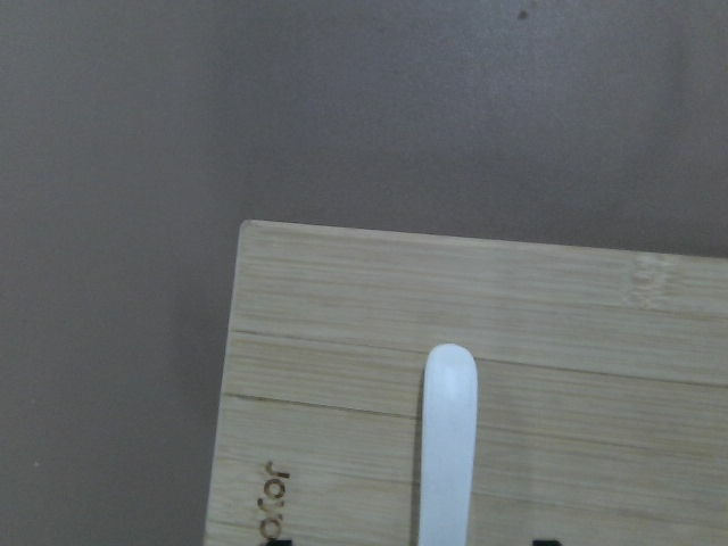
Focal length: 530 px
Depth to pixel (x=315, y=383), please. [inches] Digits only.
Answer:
7.3
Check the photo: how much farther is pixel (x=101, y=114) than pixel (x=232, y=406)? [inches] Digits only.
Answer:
1.2
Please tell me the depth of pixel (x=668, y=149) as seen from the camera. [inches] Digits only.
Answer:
7.6
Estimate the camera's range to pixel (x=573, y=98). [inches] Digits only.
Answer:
7.8
